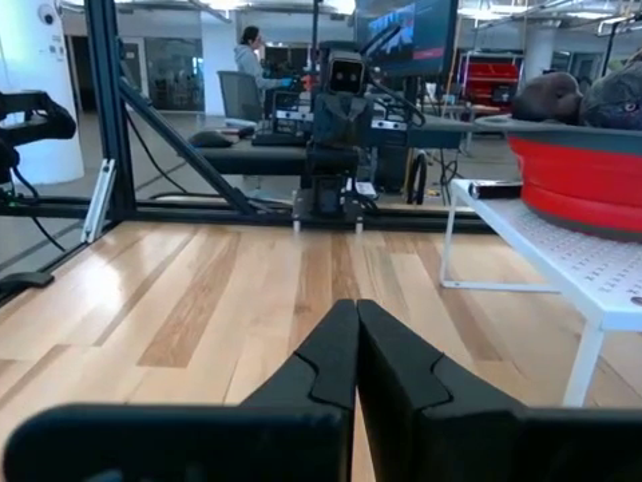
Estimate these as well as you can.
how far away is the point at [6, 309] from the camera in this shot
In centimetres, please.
About 45.6 centimeters.
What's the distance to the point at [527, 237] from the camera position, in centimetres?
Approximately 32.9 centimeters.
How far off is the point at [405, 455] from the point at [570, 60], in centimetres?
Just about 447.6 centimeters.
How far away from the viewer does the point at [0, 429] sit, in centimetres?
Roughly 30.5 centimeters.
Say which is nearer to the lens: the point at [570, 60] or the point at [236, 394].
That's the point at [236, 394].
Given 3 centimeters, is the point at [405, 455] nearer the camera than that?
nope
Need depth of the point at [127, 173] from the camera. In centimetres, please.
I'd estimate 72.5 centimeters.
